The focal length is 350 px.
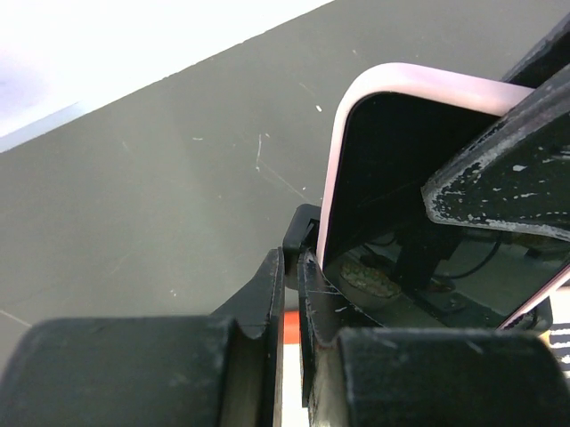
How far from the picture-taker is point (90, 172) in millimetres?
395

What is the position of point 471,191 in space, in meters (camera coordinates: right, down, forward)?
(0.044, -0.005, 0.084)

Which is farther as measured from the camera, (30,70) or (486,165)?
(30,70)

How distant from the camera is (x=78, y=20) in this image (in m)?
0.345

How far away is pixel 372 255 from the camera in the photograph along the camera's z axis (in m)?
0.130

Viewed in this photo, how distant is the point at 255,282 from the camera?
0.105m

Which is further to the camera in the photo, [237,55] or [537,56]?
[237,55]

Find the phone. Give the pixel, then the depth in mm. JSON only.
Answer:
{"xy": [392, 160], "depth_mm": 96}

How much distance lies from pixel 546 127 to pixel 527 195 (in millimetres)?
20

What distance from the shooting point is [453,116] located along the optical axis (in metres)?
0.078

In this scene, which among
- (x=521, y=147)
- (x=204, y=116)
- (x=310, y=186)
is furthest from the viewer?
(x=204, y=116)

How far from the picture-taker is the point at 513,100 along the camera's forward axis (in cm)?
7.3

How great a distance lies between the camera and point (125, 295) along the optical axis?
35.9 cm

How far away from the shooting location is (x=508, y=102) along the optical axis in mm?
73

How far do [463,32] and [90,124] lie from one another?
43.5 centimetres

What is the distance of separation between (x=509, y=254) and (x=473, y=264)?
0.012 m

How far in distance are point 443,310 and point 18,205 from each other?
18.07 inches

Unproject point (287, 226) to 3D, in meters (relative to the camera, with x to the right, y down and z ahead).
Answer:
(-0.002, 0.012, 0.352)
